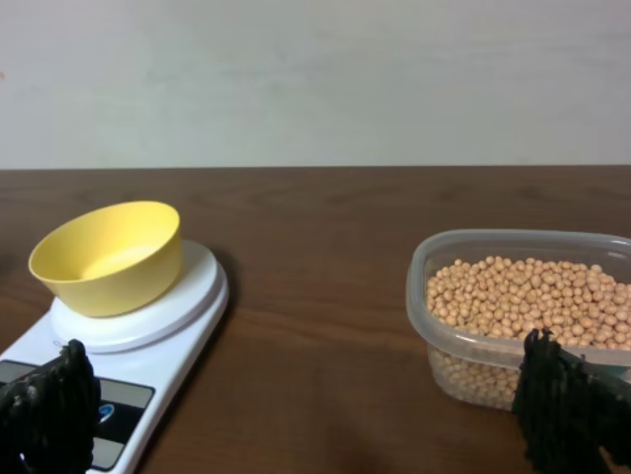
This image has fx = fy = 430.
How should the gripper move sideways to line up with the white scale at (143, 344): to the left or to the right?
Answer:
Left.
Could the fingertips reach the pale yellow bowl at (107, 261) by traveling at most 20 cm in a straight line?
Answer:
No.
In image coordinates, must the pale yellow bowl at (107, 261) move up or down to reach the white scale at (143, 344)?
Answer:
Down.
